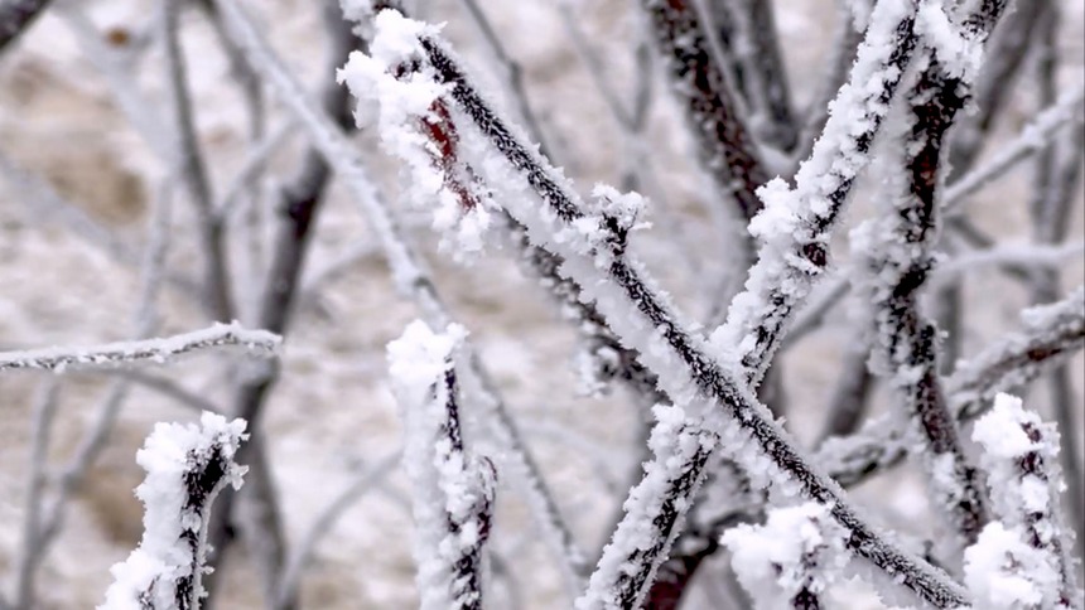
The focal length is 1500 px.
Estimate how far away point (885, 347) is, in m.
0.338
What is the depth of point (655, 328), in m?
0.259
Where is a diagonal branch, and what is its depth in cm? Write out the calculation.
Position in the image: (664, 324)
Edges: (381, 17), (936, 606)
Span in pixels = sqrt((936 - 381)^2 + (606 - 17)^2) = 809 px
Real span: about 14.0 cm
Distance from the camera = focal length * real span / span in pixels = 1500 * 14.0 / 809 = 26.0 cm
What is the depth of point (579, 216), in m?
0.253
